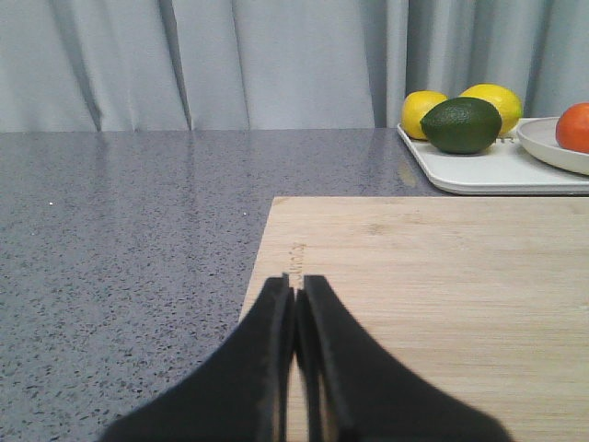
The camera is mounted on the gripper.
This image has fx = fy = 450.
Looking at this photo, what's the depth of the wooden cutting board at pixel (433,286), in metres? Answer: 0.254 m
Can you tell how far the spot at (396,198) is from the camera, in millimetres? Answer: 376 mm
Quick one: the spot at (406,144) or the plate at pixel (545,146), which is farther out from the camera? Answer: the spot at (406,144)
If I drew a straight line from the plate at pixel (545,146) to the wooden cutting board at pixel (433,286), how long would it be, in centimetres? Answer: 29.0 cm
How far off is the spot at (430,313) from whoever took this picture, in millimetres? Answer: 232 mm
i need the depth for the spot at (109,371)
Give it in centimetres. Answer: 22.1 cm
